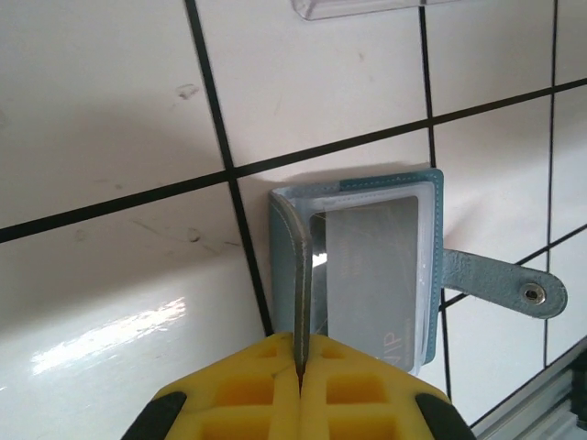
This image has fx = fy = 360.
Operator: Is the gap between the fingertips and the pale grey credit card smaller than 10 cm?
Robot: Yes.
Operator: Looking at this frame, how far are the fingertips from the snap strap?
Robot: About 11.5 cm.
